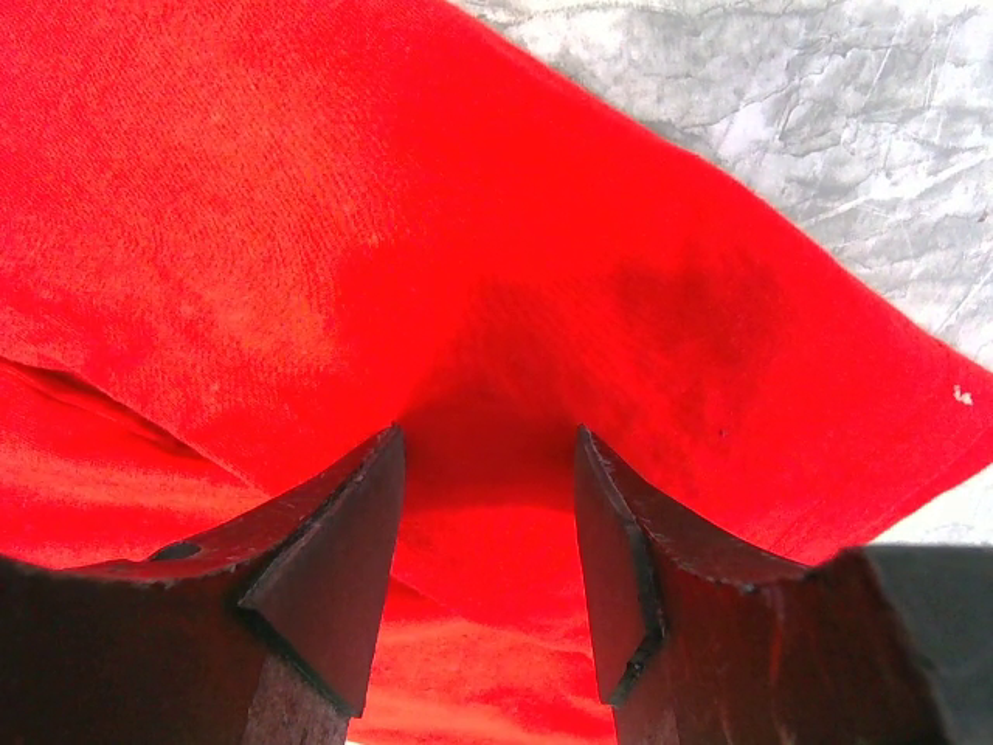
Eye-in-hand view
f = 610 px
sideways move needed to align with the red cloth at (388, 202)? (in centimetres) Round it. Just the number. Count right as positive. -2
What's the approach distance from the fingertips to the red cloth at (388, 202)? (in centimetres) Round it. Just the number. 3
